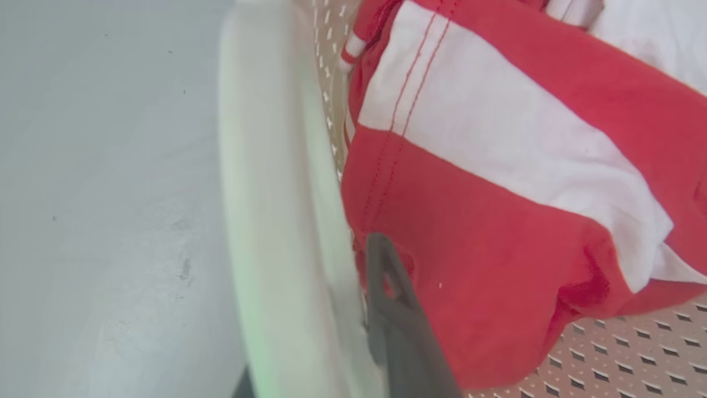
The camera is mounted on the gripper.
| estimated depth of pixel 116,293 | 385 mm |
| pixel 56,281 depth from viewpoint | 377 mm |
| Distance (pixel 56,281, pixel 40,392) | 119 mm |
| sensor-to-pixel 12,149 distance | 355 mm |
